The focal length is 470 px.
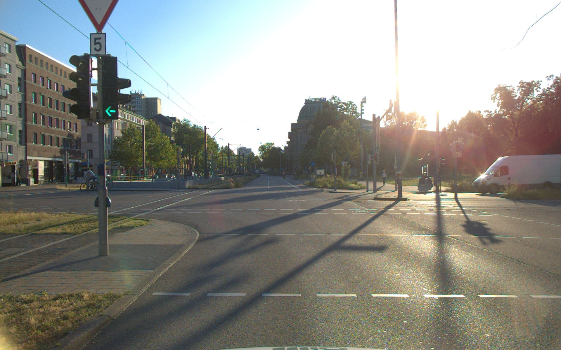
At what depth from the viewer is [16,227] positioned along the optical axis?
13.3m

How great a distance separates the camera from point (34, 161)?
75349 millimetres

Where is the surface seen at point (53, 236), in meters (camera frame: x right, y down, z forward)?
(-5.74, 1.52, 11.70)

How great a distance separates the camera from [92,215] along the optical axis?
56.4ft

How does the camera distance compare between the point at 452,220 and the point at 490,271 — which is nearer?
the point at 490,271

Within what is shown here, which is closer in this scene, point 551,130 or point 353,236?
point 353,236

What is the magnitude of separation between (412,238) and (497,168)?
88.1 feet

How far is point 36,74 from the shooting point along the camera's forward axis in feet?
250

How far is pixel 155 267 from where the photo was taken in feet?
24.9

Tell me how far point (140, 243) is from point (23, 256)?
220 centimetres

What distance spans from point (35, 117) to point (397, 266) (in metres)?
80.9

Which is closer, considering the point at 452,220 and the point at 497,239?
the point at 497,239

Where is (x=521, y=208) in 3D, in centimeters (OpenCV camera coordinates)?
(1039, 152, 2076)

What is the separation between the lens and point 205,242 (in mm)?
10532

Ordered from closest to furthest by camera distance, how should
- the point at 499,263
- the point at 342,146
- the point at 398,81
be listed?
the point at 499,263 → the point at 398,81 → the point at 342,146

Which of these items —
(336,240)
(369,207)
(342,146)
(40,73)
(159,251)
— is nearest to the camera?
(159,251)

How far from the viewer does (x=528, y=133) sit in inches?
2935

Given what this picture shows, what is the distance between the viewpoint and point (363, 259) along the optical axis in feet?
27.8

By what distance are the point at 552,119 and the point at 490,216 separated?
5240 centimetres

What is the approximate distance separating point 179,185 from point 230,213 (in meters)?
25.2

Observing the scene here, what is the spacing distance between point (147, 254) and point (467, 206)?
1650 cm

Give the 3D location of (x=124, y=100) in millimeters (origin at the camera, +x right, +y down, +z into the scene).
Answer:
(-2935, -1259, 8634)

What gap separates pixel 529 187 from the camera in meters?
27.9
